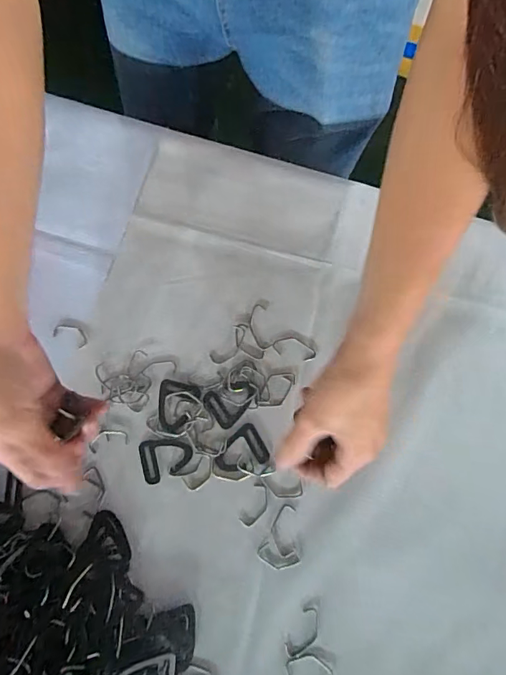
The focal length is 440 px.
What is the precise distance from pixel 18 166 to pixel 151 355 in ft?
0.591

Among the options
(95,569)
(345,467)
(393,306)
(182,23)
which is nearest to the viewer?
(393,306)

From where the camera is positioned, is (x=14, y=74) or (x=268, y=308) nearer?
(x=14, y=74)

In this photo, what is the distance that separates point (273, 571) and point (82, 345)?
253 mm

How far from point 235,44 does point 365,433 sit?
1.362ft

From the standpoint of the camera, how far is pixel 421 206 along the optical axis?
0.851 feet

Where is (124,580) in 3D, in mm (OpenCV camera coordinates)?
(-101, 192, 346)

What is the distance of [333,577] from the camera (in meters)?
0.354

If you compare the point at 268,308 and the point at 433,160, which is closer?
the point at 433,160

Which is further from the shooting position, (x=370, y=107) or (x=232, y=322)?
(x=370, y=107)

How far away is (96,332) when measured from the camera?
39.8 cm

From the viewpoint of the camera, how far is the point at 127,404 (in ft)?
1.249

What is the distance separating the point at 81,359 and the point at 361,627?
0.324 meters

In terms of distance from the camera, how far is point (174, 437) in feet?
1.234

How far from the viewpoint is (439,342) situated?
0.401 meters

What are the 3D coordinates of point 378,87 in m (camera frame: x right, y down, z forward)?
(0.130, -0.259, 0.452)

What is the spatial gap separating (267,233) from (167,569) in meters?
0.309

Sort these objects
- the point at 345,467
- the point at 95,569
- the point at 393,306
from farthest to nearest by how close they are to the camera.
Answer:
the point at 95,569
the point at 345,467
the point at 393,306

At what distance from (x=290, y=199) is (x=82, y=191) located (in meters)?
0.201

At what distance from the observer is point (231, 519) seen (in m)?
0.363

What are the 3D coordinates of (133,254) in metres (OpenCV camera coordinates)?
(-0.114, -0.079, 0.415)

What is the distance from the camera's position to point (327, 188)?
43.0 cm

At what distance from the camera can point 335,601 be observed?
1.150 ft
